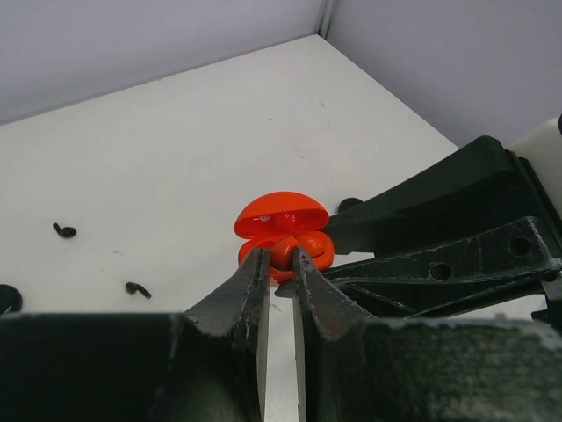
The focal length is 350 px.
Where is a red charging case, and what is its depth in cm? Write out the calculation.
Location: (279, 221)
Edges: (276, 193), (289, 278)
Size in pixels = √((289 − 276)² + (278 − 193)²) = 86 px
Actual size ≈ 4.3 cm
Depth = focal length × actual size / size in pixels = 350 × 4.3 / 86 = 17.5 cm
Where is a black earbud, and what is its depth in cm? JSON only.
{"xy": [67, 232], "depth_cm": 43.5}
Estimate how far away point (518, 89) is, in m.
0.57
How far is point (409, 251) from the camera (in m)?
0.17
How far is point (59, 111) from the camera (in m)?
0.55
